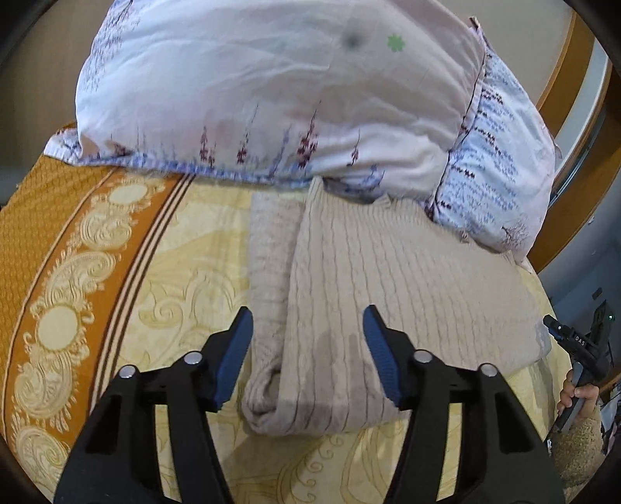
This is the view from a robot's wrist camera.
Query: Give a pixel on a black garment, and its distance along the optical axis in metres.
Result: I can't answer that: there isn't a black garment in the photo.
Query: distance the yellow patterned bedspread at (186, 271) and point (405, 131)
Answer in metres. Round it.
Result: 0.28 m
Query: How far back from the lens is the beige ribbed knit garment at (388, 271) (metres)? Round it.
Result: 0.21 m
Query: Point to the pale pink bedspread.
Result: I can't answer that: there isn't a pale pink bedspread in the photo.
